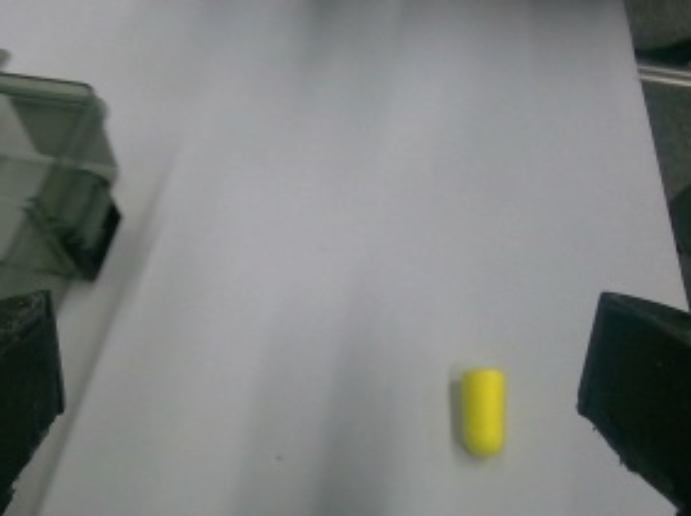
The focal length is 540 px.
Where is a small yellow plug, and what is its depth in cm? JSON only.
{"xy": [483, 411], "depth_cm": 15.7}
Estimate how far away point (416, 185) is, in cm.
21.0
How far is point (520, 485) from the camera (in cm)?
15.8
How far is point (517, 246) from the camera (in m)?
0.197
